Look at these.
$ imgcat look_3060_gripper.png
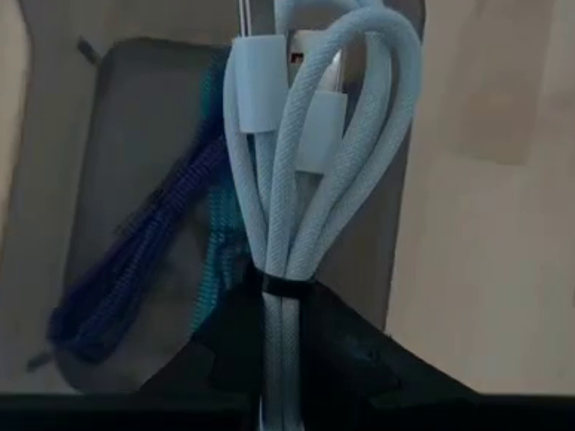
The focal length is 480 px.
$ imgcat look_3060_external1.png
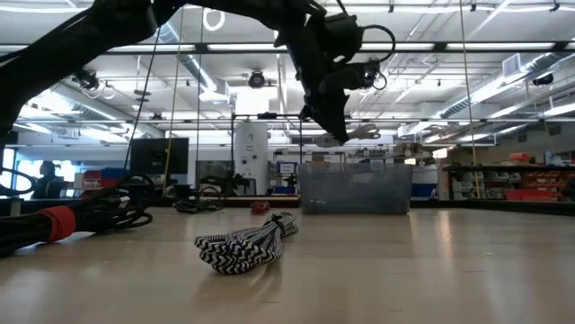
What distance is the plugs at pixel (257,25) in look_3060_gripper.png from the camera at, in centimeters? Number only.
10.0

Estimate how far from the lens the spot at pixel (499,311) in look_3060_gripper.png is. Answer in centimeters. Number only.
24.2

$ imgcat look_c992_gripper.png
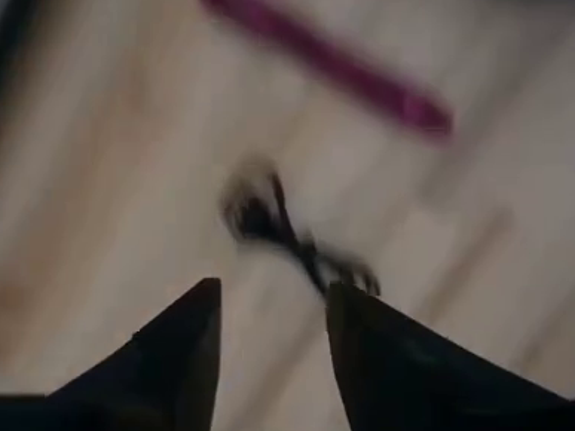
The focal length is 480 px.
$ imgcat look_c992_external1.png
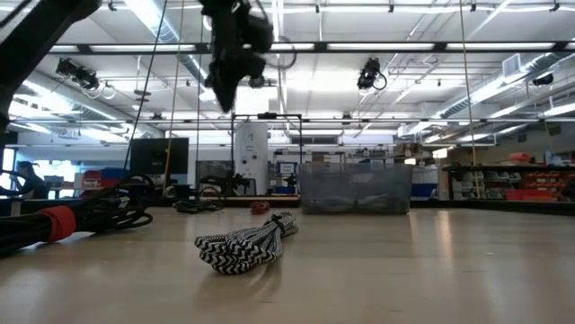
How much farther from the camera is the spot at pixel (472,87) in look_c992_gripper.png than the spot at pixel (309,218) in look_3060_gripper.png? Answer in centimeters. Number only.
20.9

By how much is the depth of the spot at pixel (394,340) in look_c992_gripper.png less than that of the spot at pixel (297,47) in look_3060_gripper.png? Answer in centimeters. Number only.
3.0

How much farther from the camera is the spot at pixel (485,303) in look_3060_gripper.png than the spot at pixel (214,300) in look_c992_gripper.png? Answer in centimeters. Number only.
15.1

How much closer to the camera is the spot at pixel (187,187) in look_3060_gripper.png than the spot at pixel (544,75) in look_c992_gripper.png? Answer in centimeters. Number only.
8.4

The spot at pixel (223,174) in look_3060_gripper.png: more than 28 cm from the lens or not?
No

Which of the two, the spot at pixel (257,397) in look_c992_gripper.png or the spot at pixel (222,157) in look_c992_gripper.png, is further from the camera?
spot at pixel (257,397) in look_c992_gripper.png

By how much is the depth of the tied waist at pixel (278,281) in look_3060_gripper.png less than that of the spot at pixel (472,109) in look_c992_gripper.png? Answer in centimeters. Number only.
21.5

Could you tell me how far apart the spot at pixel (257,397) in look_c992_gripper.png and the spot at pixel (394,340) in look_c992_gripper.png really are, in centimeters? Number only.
29.9

